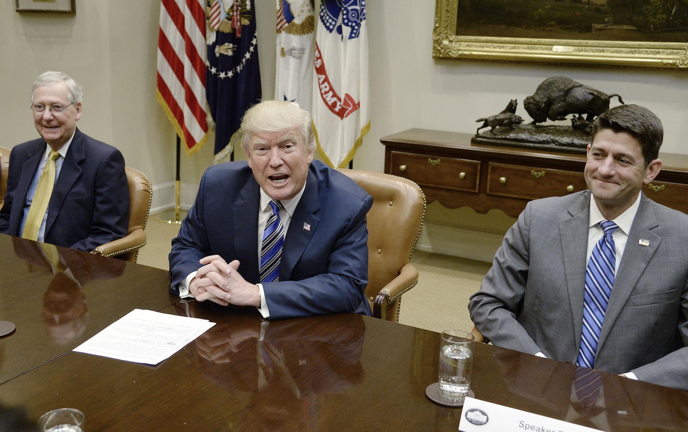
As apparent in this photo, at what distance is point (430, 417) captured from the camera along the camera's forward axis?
125 cm

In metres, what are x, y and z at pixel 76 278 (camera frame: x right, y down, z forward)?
(-0.87, 0.20, 1.97)

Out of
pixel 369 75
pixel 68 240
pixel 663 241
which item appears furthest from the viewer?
pixel 369 75

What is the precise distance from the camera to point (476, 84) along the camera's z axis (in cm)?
445

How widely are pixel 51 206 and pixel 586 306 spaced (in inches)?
88.5

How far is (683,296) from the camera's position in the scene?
5.73 ft

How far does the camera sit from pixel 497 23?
4262mm

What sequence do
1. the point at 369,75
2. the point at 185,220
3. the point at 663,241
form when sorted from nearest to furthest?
the point at 663,241
the point at 185,220
the point at 369,75

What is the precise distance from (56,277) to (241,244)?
1.98ft

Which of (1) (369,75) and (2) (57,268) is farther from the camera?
(1) (369,75)

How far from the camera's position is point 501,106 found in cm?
441

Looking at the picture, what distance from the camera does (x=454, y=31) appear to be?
4391mm

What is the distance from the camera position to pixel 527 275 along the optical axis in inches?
76.7

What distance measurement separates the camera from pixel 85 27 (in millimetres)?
4891

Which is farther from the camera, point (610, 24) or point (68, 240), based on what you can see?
point (610, 24)

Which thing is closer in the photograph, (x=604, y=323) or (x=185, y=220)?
(x=604, y=323)

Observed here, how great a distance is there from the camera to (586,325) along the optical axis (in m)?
1.81

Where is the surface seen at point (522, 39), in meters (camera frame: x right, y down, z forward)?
(1.24, -1.22, 4.21)

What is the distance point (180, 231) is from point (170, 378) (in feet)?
2.96

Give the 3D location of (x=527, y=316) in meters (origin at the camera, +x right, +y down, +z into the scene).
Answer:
(0.59, 0.32, 1.94)

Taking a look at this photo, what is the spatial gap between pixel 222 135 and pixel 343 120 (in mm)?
1194

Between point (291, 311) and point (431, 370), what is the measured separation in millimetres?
461

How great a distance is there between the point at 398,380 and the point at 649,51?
3.42m
